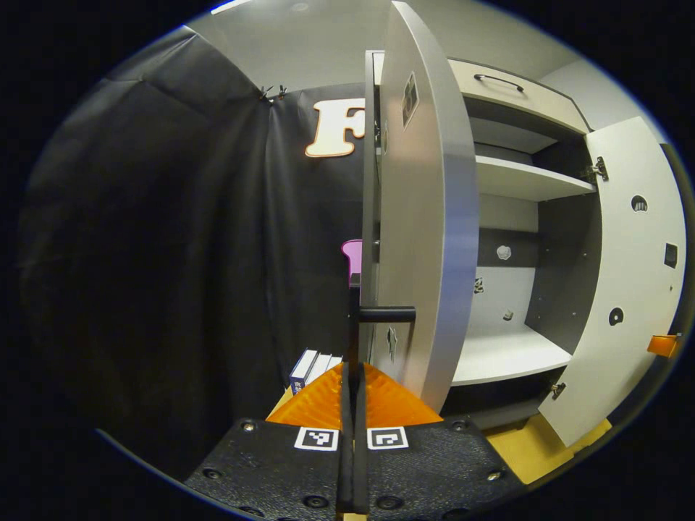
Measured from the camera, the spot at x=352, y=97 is 70 centimeters away.
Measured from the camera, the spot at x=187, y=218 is 46 centimeters away.
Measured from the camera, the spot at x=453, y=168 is 9 centimeters away.
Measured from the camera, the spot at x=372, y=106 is 29 centimeters away.
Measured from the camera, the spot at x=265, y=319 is 79 centimeters away.
